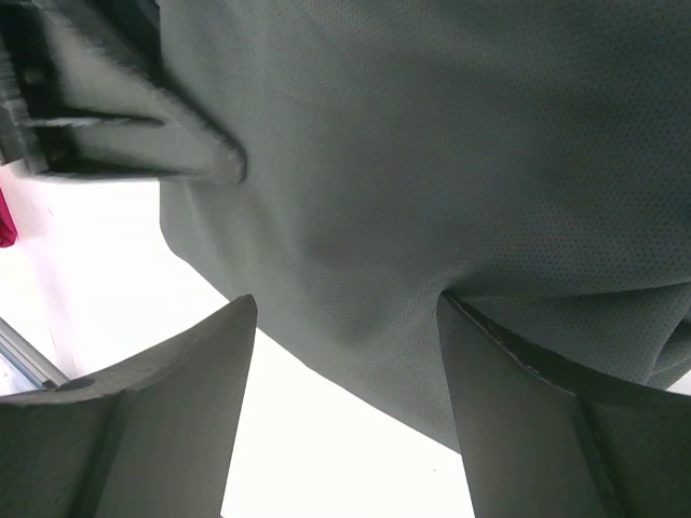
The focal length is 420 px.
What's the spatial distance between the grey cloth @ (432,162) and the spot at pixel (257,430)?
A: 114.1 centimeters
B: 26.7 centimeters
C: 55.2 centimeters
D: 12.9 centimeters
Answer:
B
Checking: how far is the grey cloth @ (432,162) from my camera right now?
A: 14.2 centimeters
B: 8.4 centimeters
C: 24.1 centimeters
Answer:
A
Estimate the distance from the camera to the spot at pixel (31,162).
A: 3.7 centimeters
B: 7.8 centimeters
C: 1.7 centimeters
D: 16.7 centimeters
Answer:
D
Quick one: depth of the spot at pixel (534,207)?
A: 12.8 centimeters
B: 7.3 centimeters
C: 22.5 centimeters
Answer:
A
